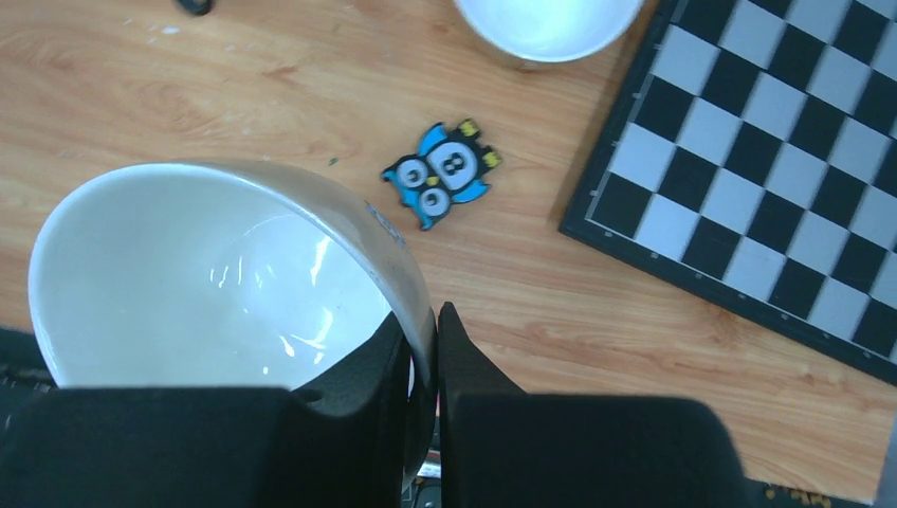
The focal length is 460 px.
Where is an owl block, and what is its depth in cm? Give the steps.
Location: (434, 175)
Edge pixels: (402, 204), (479, 143)
Size in pixels = sqrt((479 - 402)^2 + (204 - 143)^2) = 98 px
Actual size ≈ 6.4 cm
Depth = focal length * actual size / size in pixels = 460 * 6.4 / 98 = 30.0 cm
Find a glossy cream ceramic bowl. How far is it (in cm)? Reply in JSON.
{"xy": [219, 272], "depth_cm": 15.8}
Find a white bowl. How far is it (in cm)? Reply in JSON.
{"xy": [539, 31], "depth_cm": 30.4}
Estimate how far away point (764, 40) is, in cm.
30.5
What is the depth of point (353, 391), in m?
0.077
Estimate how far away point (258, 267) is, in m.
0.161
